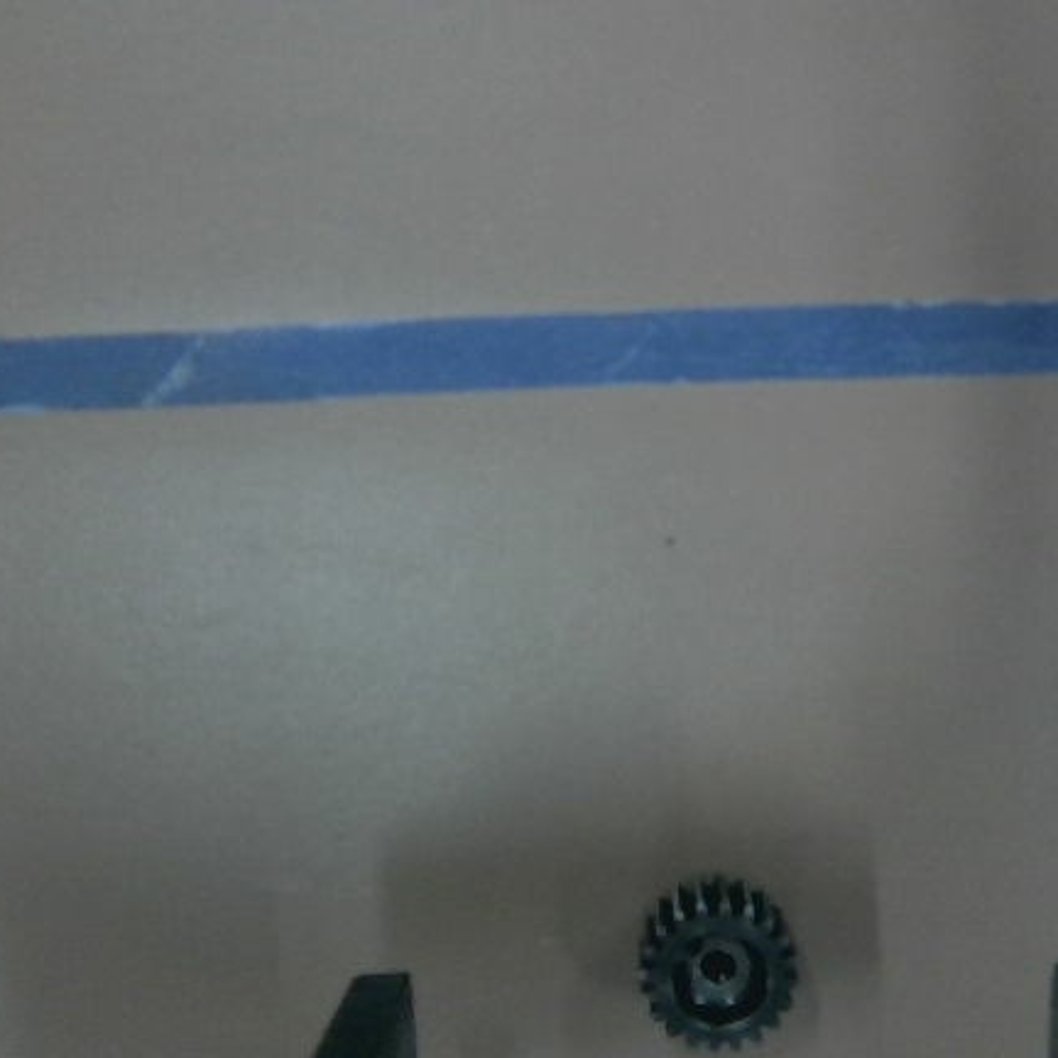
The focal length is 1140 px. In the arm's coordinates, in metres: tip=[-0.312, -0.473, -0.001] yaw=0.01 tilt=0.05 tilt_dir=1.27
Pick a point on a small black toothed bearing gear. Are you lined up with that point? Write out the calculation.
Small black toothed bearing gear: at (716, 956)
Where the gripper would land: (726, 999)
Offset right in the picture ~ -0.002 m
Offset up in the picture ~ 0.006 m
Picture right, in the arm's axes = (cos(yaw), sin(yaw)) = (cos(0.01), sin(0.01)) = (1.000, 0.010)
Picture up, in the arm's axes = (-sin(yaw), cos(yaw)) = (-0.010, 1.000)
Move = offset right * picture right + offset up * picture up = -0.002 * (1.000, 0.010) + 0.006 * (-0.010, 1.000) = (-0.002, 0.006) m
Target = tip + move = (-0.312, -0.473) + (-0.002, 0.006) = (-0.314, -0.467) m
Distance to move = sqrt((-0.002)**2 + 0.006**2) = 0.006 m
Lined up (within 0.02 m)? 0.006 < 0.02, so yes
